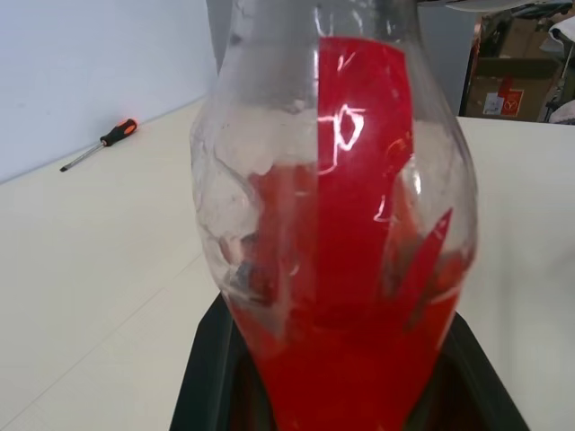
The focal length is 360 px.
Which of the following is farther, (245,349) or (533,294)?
(533,294)

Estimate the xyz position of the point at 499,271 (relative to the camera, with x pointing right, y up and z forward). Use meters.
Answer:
(0.172, -0.046, 0.290)

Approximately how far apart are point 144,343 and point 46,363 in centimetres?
7.1

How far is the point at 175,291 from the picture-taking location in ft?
1.009

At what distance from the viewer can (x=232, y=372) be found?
0.060m

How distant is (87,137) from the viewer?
2.084ft

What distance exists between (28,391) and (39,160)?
45.3 centimetres

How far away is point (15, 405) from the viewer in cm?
23.4

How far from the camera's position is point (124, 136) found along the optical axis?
0.659 meters

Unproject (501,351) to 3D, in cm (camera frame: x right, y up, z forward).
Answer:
(14.1, -9.1, 23.5)

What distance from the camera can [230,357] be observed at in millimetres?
61

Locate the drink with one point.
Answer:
[359,359]

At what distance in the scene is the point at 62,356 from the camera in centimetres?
26.2

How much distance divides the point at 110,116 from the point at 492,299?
0.679 meters

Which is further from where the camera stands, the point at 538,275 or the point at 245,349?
the point at 538,275

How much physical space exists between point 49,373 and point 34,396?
0.017 m

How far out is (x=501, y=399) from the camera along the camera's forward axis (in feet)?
0.197
